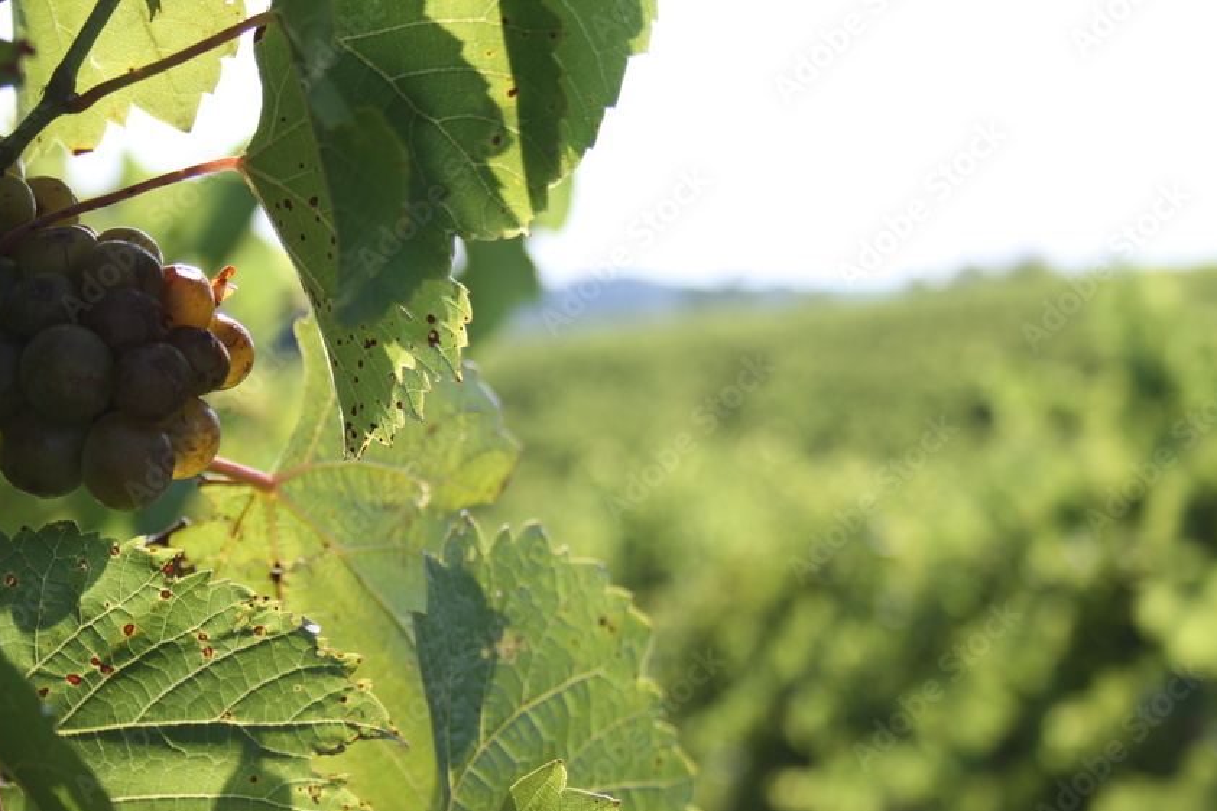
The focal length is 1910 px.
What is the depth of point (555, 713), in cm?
39.5
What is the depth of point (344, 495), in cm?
42.4
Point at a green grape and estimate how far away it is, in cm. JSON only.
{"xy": [127, 461], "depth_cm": 29.3}
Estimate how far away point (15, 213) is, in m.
0.306
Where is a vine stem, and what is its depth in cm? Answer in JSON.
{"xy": [116, 198], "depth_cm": 31.5}
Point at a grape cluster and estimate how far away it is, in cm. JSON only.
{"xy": [94, 356], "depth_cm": 29.4}
